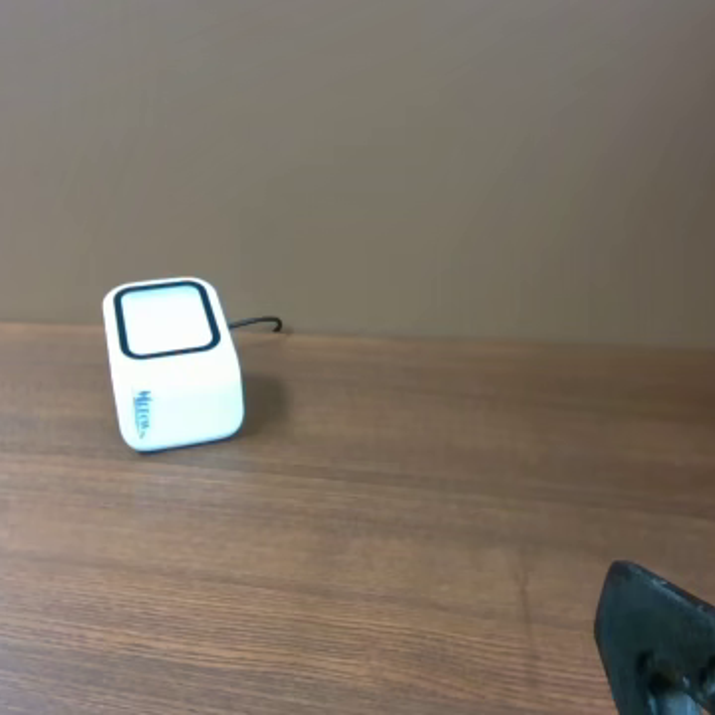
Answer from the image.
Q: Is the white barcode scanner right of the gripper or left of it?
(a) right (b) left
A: b
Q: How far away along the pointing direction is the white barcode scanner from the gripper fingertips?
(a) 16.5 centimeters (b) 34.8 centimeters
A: b
